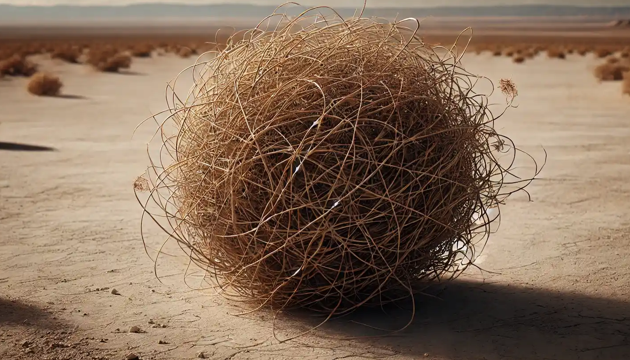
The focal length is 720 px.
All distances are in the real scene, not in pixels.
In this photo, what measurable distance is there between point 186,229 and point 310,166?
138 centimetres

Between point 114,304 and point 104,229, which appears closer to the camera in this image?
point 114,304

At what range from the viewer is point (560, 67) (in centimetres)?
3519

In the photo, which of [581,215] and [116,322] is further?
[581,215]

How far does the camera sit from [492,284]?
228 inches

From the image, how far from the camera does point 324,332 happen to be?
4.78 m

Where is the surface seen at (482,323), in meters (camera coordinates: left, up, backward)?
(-1.15, -0.99, -4.93)

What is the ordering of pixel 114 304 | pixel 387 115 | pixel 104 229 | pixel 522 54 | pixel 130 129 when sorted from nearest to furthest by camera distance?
pixel 387 115 < pixel 114 304 < pixel 104 229 < pixel 130 129 < pixel 522 54

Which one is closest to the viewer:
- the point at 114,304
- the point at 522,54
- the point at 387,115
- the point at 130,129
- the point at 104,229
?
the point at 387,115

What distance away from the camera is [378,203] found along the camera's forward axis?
4364mm

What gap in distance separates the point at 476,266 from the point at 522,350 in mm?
1382

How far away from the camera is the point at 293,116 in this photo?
14.6 feet

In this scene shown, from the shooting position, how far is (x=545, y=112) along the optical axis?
57.6 ft

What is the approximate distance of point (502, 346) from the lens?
453 cm

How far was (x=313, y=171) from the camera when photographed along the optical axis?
4.39 m

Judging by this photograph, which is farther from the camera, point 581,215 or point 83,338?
point 581,215

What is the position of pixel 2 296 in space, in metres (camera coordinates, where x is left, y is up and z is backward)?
(2.41, -0.90, -5.59)

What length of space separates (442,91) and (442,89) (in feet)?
0.08

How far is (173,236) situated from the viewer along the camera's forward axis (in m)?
5.15

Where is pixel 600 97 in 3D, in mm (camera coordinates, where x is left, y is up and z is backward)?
(-8184, 2354, -20347)

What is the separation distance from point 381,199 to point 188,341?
5.18 ft

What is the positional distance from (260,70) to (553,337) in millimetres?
2604

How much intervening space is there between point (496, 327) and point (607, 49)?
169ft
